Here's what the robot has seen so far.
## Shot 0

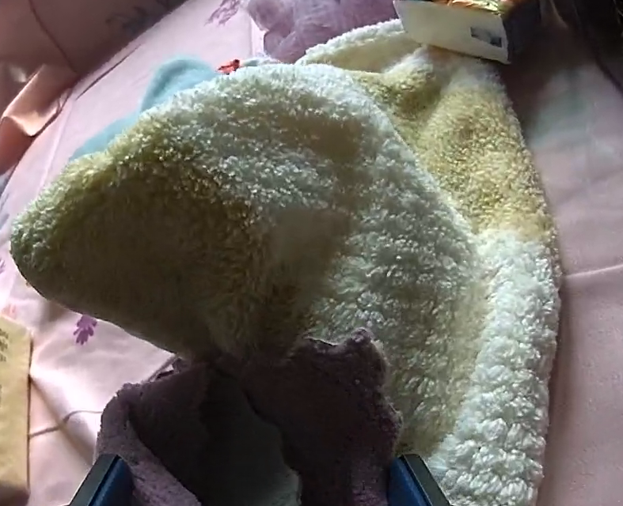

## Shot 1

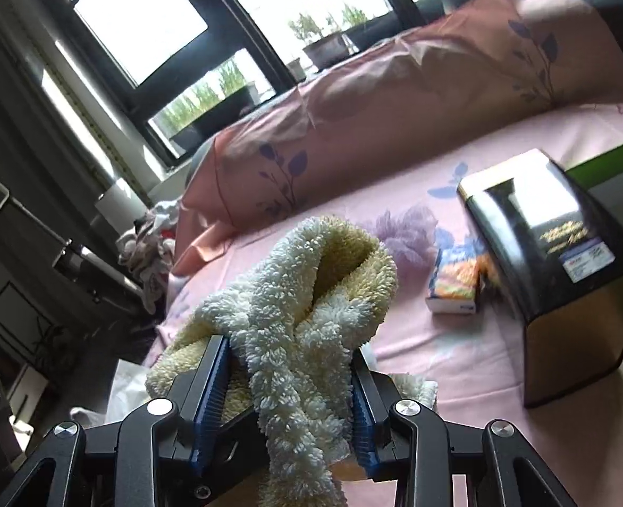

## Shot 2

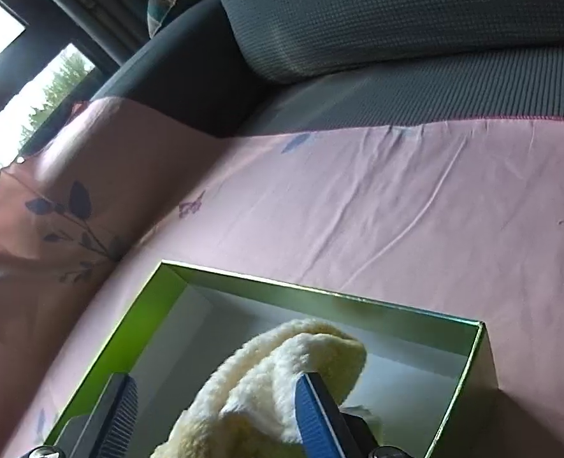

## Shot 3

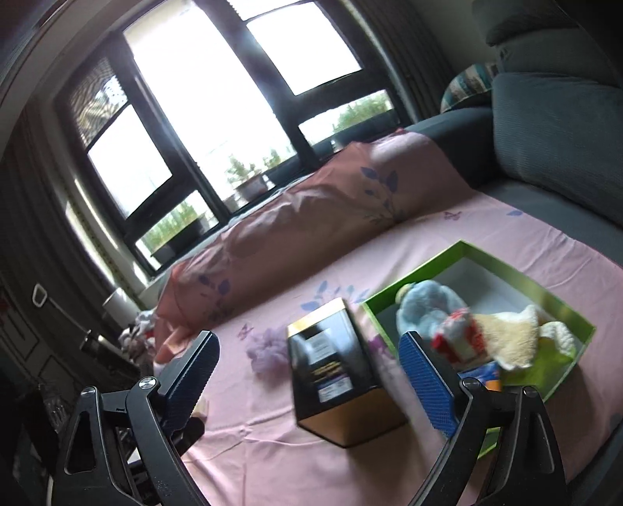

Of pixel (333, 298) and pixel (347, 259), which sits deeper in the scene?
Pixel (347, 259).

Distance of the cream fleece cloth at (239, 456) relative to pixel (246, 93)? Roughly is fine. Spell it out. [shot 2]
Sixty-seven centimetres.

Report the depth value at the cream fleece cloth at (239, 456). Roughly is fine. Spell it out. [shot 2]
Fourteen centimetres.

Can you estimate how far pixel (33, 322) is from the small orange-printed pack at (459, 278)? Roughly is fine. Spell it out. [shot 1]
Two hundred fifty-seven centimetres.

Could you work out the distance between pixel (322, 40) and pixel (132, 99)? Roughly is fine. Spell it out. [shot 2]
Thirty-four centimetres.

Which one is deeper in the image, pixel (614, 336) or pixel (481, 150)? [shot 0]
Pixel (481, 150).

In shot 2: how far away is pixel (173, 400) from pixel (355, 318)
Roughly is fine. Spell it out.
Nineteen centimetres.

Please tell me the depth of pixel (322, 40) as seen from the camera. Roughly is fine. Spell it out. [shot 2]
Fifty-four centimetres.

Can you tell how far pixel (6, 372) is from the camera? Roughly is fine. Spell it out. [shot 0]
Twenty-six centimetres.

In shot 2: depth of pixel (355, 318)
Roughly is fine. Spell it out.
Twenty centimetres.

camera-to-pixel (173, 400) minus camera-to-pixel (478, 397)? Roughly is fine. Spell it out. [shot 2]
Sixteen centimetres.

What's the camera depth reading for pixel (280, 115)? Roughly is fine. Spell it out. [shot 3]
One hundred nine centimetres.

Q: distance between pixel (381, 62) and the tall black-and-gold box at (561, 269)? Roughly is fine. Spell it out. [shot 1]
Fifty-eight centimetres.

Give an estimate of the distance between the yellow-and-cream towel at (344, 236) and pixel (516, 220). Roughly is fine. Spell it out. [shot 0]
Six centimetres.

